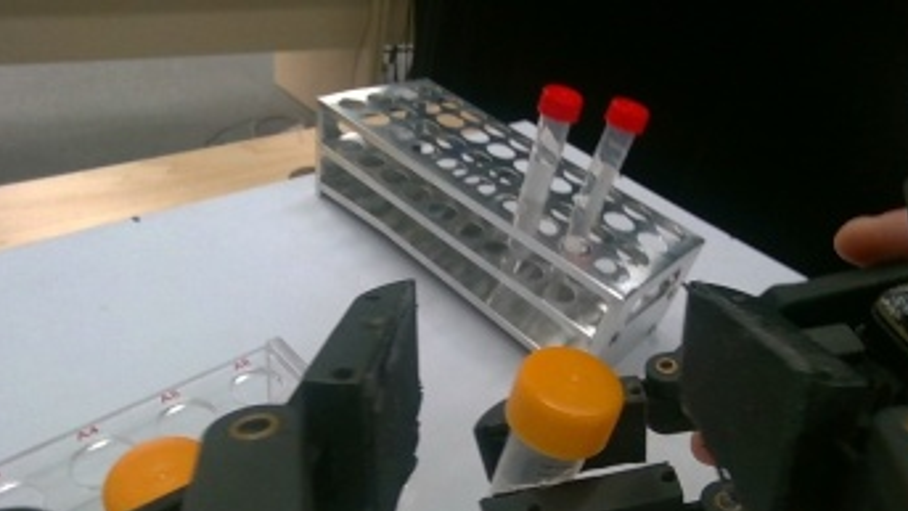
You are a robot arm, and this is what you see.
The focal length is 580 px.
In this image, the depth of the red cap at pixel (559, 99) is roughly 0.291 metres.
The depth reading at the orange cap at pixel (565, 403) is 0.106 metres.
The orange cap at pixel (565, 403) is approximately 0.020 metres in width.
